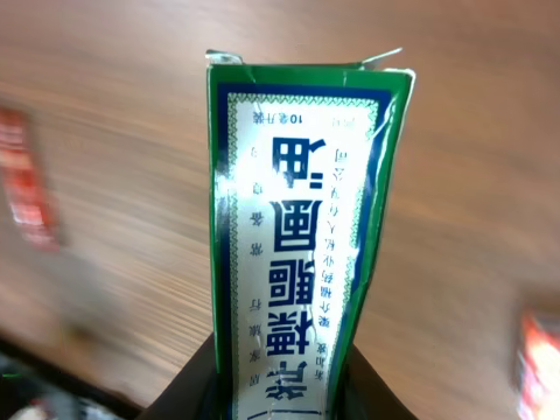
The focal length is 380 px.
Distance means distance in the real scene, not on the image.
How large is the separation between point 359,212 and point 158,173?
0.296 metres

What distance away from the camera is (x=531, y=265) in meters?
0.241

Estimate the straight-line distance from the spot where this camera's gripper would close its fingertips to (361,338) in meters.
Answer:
0.236

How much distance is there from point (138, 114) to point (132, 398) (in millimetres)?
357

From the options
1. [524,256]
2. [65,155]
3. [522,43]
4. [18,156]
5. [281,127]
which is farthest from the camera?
[18,156]

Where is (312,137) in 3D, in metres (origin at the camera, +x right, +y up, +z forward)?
(0.005, 0.012, 0.061)

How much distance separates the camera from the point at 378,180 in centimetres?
6.4

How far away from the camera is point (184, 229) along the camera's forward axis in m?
0.344

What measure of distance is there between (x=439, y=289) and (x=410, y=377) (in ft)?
0.281

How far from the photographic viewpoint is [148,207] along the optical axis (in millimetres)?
351

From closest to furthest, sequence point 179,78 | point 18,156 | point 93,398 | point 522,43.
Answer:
point 522,43 < point 179,78 < point 18,156 < point 93,398

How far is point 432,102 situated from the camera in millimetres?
232

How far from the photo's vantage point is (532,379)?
0.243 meters

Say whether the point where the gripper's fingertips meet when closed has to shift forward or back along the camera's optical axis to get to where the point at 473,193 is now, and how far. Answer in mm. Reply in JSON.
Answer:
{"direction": "forward", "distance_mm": 145}

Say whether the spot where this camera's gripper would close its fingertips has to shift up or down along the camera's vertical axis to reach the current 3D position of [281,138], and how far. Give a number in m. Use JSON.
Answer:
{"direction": "up", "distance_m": 0.046}

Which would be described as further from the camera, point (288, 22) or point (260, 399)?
point (288, 22)

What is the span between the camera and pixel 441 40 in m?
0.219

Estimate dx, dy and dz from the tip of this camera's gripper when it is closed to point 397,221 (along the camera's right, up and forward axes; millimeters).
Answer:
(82, 27, 171)

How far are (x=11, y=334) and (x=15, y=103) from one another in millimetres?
351

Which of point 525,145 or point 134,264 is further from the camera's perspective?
point 134,264

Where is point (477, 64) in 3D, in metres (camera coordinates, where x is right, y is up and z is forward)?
(0.114, 0.084, 0.216)

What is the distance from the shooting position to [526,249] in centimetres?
23.9

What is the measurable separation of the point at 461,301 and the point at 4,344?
60.8 centimetres

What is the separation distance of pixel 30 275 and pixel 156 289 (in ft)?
0.663

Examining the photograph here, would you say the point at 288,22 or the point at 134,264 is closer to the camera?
the point at 288,22

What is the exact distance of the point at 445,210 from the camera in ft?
0.822

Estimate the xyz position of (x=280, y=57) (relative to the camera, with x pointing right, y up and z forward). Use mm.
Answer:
(0, 104, 258)
